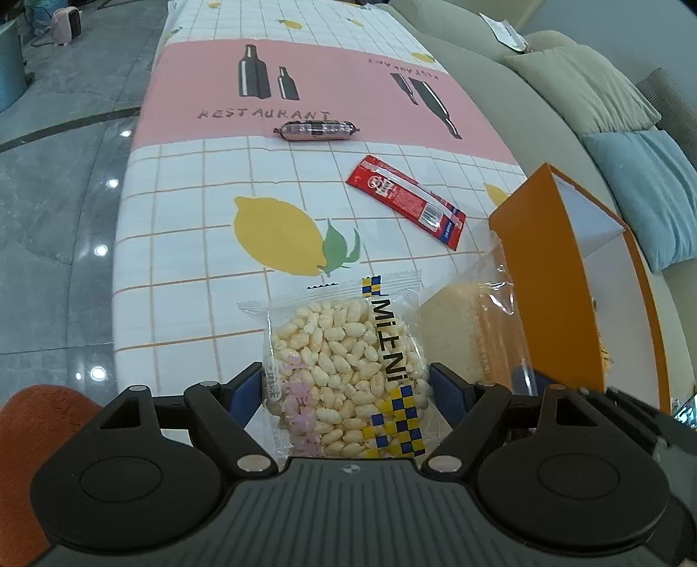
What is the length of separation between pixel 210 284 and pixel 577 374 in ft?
0.985

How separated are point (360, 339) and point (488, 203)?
35.3 cm

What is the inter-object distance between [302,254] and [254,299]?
5.9 cm

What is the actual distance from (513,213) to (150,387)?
393 mm

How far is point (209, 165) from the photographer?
0.935 ft

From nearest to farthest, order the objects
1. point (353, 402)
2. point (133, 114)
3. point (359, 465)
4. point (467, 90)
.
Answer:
1. point (359, 465)
2. point (353, 402)
3. point (467, 90)
4. point (133, 114)

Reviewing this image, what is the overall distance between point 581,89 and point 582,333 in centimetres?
97.2

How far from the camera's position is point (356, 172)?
1.096ft

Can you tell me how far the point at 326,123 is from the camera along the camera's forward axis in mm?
330

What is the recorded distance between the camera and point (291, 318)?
0.139 m

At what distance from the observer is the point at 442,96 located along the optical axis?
50.6 cm

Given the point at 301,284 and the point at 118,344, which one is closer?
the point at 118,344

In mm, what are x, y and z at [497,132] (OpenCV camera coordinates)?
(282, -305, 522)

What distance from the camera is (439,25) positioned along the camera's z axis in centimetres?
74.1

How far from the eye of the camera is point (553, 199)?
0.271 m

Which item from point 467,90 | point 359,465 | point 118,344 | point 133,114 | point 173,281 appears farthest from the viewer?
point 133,114

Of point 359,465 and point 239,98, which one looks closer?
point 359,465

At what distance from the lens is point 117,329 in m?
0.202

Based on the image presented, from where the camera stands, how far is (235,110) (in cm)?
32.7

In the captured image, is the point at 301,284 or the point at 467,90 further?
the point at 467,90

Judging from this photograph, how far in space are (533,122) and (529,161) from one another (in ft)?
0.727

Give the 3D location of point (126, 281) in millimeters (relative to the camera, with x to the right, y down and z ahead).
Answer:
(-180, -9, 218)

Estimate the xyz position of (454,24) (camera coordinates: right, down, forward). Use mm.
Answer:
(341, -874, 754)
